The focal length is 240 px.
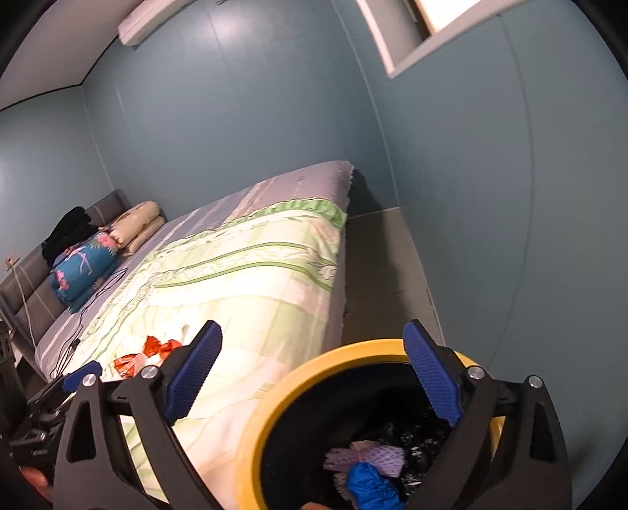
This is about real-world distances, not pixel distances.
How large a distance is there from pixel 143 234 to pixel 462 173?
221.8cm

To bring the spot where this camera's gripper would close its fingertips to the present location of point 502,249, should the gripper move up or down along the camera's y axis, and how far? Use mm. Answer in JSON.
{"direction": "up", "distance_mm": 44}

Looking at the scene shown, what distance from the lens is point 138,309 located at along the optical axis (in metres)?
0.63

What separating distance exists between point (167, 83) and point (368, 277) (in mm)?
2140

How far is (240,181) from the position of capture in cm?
177.7

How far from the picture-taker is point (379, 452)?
278 mm

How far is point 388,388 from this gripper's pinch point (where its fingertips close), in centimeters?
21.5

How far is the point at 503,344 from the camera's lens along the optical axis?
10.47 inches

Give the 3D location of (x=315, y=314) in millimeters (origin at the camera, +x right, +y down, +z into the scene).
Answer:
(3, 113, 448)

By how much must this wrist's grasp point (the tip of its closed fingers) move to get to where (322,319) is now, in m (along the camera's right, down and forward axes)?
(0.015, 0.087, 0.324)

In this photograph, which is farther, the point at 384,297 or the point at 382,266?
the point at 382,266

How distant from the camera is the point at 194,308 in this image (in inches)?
19.95

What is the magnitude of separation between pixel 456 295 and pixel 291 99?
4.990 ft

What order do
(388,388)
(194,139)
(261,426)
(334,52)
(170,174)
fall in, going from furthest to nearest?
(170,174), (194,139), (334,52), (388,388), (261,426)

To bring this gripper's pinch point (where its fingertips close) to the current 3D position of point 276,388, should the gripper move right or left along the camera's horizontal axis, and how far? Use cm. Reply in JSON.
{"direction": "left", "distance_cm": 4.4}

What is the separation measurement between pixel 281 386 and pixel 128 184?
2707 millimetres

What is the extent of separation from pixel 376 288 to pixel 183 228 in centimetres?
129.7

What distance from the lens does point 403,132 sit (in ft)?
2.55

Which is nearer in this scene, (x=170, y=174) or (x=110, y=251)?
(x=110, y=251)

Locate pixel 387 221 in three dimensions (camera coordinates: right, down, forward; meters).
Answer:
(0.503, -0.228, 1.583)

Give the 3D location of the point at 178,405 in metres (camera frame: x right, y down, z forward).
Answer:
(-0.048, 0.054, 0.064)

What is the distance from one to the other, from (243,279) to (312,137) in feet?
4.39

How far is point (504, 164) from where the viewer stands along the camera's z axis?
0.20m

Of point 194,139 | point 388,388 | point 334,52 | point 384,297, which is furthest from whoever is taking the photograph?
point 194,139

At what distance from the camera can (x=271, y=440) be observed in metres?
0.21

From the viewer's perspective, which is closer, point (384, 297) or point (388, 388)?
point (388, 388)

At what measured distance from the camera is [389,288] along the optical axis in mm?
1075
